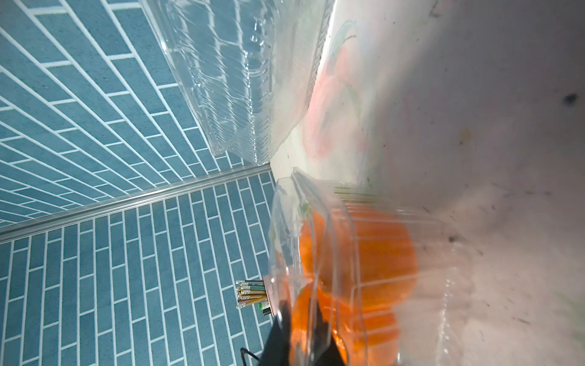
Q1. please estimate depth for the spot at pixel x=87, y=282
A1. 58.9 centimetres.

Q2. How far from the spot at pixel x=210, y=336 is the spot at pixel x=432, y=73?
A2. 73.3 centimetres.

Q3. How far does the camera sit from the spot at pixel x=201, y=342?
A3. 58.4 centimetres.

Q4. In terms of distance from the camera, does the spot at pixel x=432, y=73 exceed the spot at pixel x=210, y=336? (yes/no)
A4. No.

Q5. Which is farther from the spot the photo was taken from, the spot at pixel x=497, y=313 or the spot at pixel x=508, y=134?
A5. The spot at pixel x=497, y=313.

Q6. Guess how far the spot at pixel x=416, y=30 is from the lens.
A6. 10.5 centimetres.

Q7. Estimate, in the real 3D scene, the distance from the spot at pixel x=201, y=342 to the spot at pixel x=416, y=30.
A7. 75.4 centimetres.

